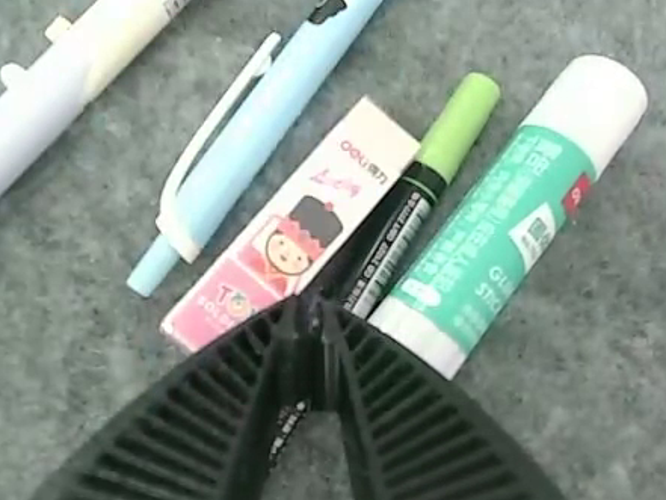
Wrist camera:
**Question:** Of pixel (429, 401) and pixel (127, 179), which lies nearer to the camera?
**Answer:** pixel (429, 401)

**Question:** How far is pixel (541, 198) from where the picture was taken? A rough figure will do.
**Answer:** 13 cm

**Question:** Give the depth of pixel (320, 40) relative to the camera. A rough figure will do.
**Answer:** 14 cm

